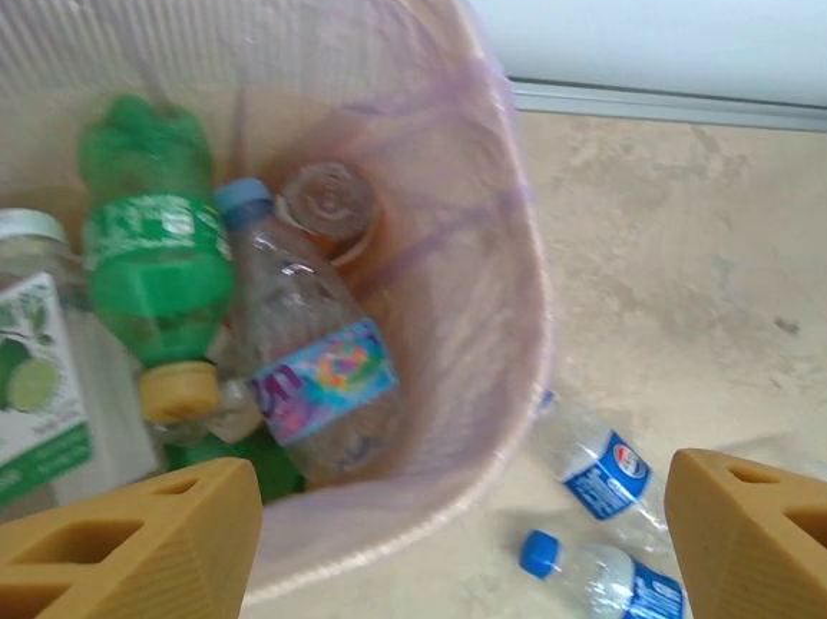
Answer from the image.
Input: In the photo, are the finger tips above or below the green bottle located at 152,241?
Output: below
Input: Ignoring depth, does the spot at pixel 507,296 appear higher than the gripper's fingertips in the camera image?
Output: yes
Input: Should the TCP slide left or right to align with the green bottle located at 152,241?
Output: left
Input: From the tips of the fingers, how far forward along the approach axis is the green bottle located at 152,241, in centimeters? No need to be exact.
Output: 16
